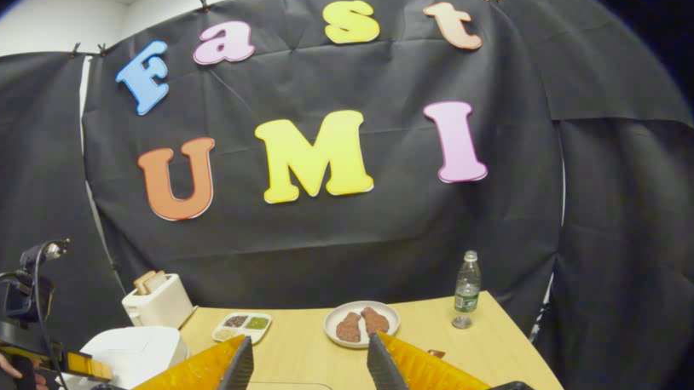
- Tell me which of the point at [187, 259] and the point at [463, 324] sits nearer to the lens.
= point at [463, 324]
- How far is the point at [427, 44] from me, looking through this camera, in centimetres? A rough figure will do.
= 88
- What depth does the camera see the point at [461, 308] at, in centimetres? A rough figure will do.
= 58
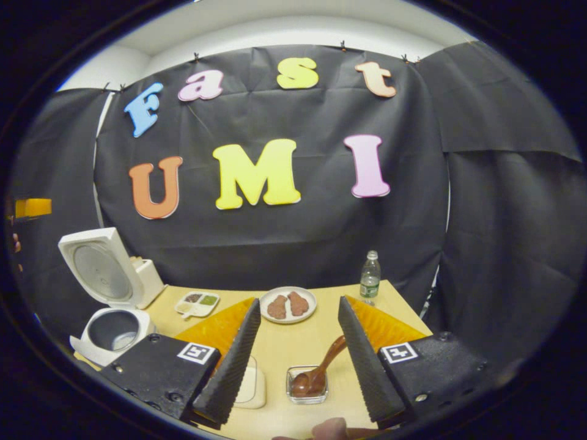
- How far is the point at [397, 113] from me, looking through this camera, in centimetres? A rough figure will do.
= 75
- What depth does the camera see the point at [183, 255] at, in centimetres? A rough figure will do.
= 82
